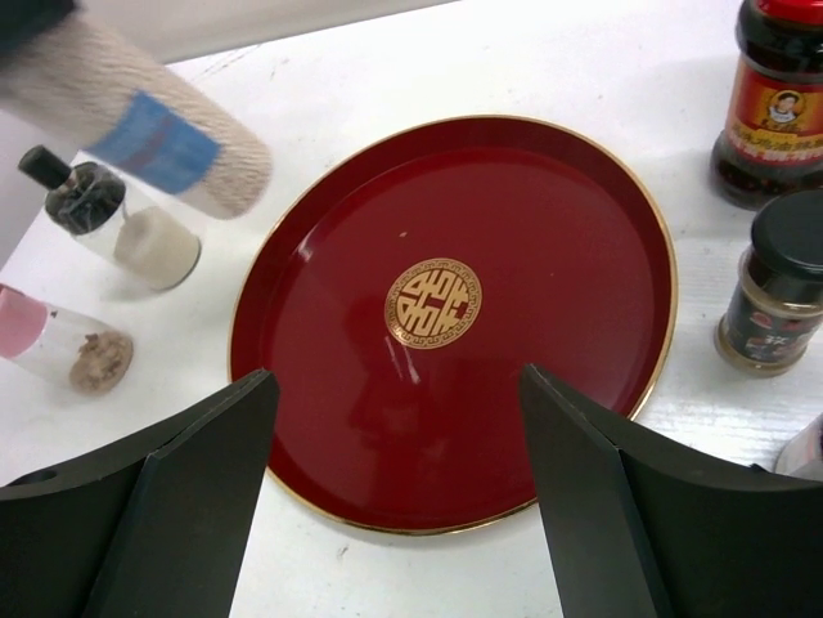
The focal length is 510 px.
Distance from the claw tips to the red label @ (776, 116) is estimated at 0.237 m.
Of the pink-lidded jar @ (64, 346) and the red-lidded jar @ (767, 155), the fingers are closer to the red-lidded jar.
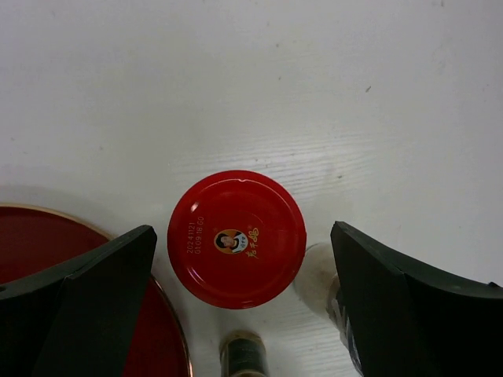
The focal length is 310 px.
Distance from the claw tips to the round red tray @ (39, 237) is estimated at 0.210 m.
